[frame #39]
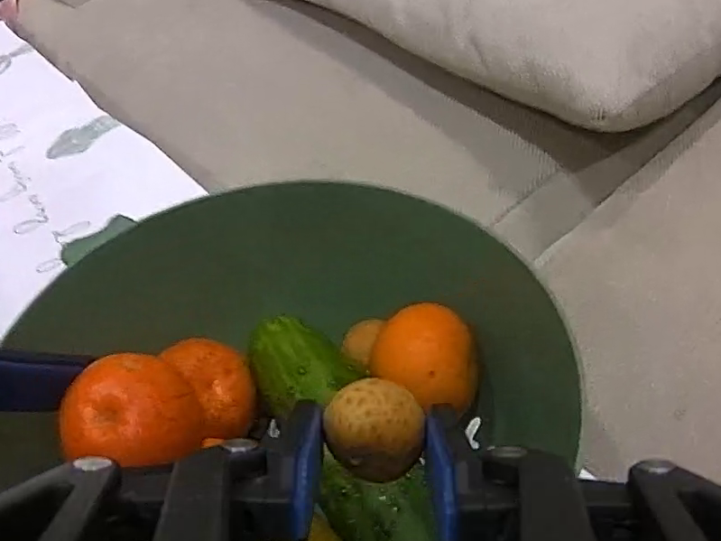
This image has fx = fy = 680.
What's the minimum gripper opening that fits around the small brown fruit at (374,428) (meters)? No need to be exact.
I'd estimate 0.02 metres.
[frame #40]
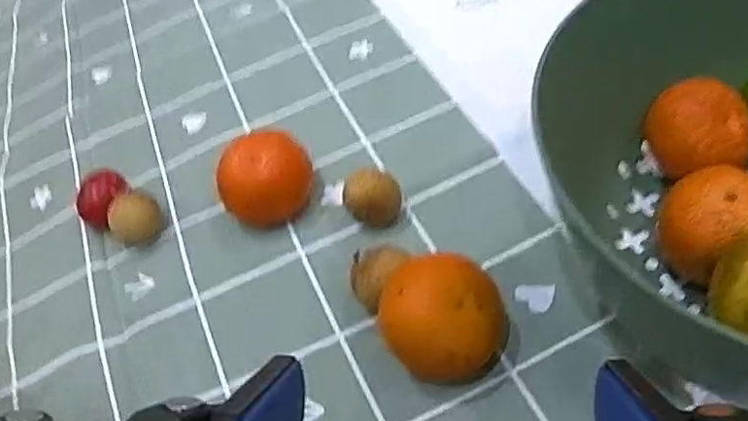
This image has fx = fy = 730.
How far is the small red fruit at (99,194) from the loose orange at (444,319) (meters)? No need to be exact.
I'd say 0.19 metres.
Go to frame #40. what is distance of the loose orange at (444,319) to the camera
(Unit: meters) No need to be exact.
The camera is 0.23 metres from the loose orange at (444,319).
